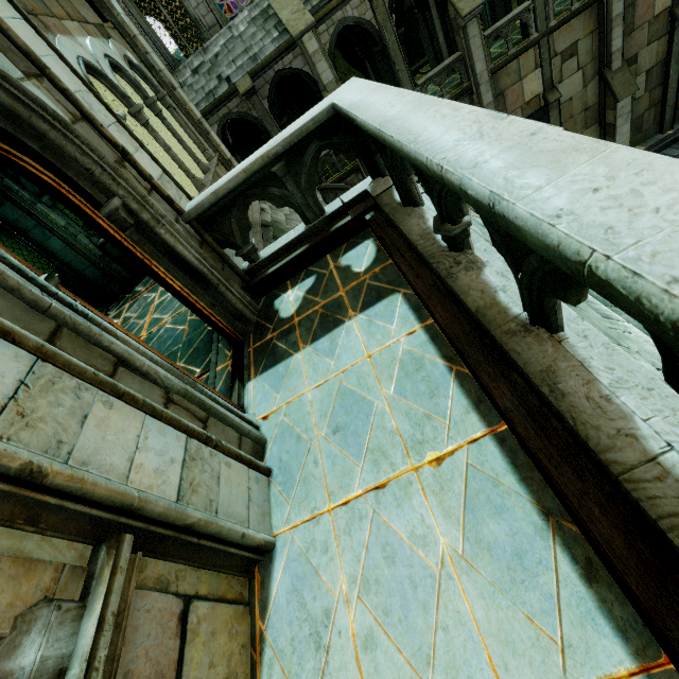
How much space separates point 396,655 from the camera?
1.58m

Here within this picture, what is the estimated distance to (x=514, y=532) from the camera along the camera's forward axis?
5.35ft

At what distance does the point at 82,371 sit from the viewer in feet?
5.43

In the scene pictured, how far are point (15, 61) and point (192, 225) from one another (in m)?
1.70

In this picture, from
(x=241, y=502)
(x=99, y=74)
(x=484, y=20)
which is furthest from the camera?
(x=484, y=20)

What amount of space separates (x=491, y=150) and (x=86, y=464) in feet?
7.04

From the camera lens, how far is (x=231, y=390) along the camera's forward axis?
3346 mm

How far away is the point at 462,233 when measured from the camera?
240cm

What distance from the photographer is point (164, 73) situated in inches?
246

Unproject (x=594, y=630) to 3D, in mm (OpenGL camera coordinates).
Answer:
(992, -1133, -1320)

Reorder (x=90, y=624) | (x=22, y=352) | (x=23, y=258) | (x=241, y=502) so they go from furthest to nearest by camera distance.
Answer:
(x=23, y=258) → (x=241, y=502) → (x=22, y=352) → (x=90, y=624)

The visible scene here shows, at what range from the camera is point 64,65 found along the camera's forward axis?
3.15 m

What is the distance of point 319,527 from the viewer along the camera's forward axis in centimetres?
214

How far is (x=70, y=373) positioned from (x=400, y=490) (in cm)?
185

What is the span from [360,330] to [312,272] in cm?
142

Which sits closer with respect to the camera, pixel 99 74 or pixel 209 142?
pixel 99 74

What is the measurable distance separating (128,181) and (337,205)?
217 cm

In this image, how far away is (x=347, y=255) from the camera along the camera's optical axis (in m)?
3.97

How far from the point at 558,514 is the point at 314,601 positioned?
1366 mm

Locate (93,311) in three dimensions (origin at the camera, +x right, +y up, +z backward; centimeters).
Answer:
(-163, 19, -225)

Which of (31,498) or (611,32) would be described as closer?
(31,498)

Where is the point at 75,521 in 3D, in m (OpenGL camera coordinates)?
(-1.12, -0.78, -1.45)

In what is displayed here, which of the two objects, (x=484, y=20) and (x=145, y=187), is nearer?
(x=145, y=187)
